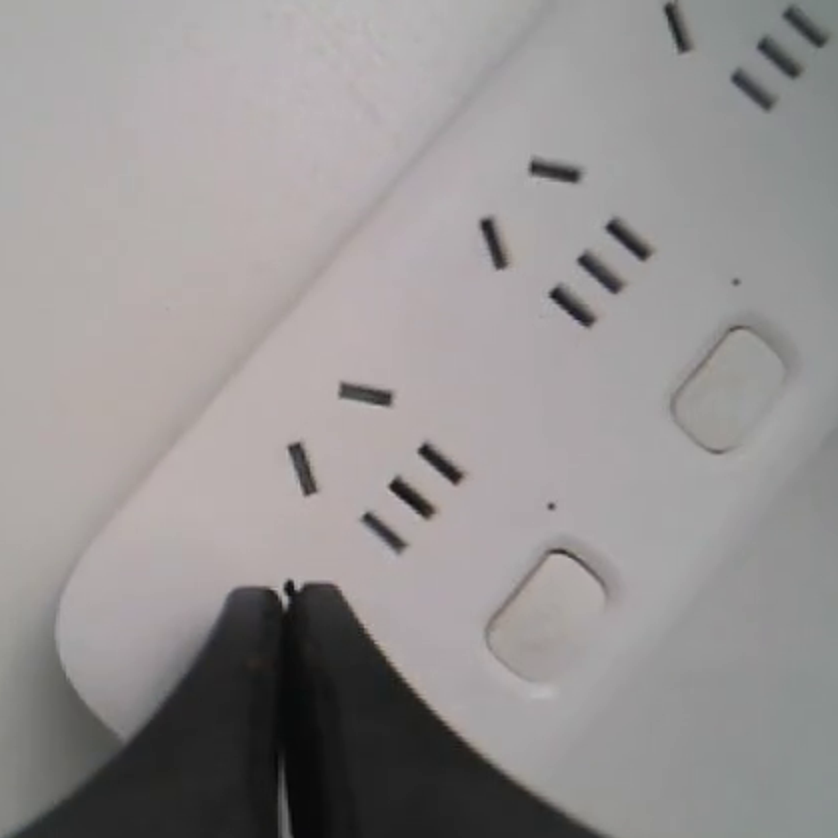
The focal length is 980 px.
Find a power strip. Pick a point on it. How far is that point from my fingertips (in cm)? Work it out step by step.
Where the fingertips would meet: pixel (288, 698), depth ≈ 12.0 cm
Power strip: pixel (635, 281), depth ≈ 13.7 cm
Forward = object depth − fingertip depth = 13.7 − 12.0 = 1.7 cm
Right of the fingertips ≈ 4.8 cm
Down from the fingertips ≈ -5.3 cm
Total distance = √(forward² + right² + down²) = √(1.7² + 4.8² + (-5.3)²) = 7.3 cm
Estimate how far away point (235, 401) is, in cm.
13.4
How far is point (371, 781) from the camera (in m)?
0.074
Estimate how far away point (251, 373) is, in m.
0.134
